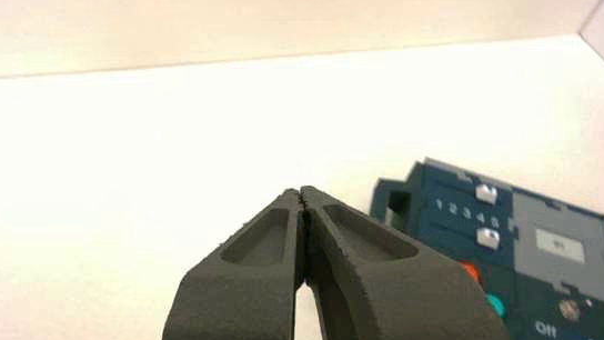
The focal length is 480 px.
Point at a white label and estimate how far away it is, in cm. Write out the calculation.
Location: (555, 243)
Opposite edges: (536, 237), (584, 254)
Size in the image = sqrt((584 - 536)^2 + (254 - 237)^2) = 51 px
Actual size ≈ 5.2 cm
Distance = focal length * actual size / size in the image = 480 * 5.2 / 51 = 48.9 cm
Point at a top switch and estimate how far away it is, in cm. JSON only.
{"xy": [486, 193], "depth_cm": 51.4}
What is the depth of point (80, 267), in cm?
49.8
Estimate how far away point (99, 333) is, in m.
0.459
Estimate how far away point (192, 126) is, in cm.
64.3
